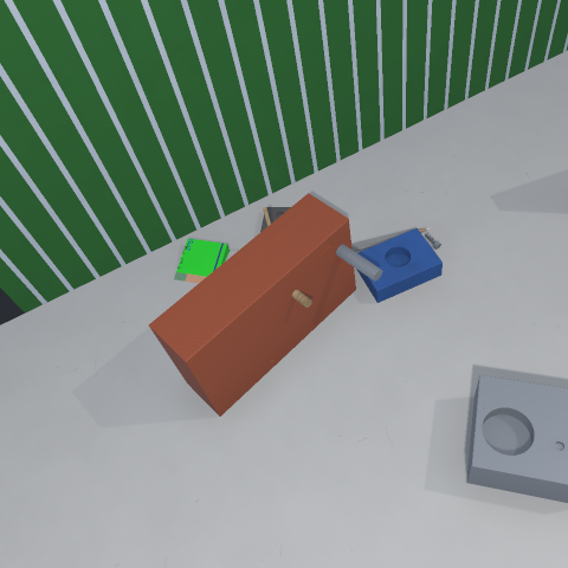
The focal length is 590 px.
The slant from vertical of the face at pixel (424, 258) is 90°.
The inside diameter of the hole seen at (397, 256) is 1 in.
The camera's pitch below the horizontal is 54°.
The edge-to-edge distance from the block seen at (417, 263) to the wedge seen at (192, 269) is 6 in.
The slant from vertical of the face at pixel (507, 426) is 90°.
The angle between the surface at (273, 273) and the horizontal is 1°.
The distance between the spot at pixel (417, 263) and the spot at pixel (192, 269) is 11 in.
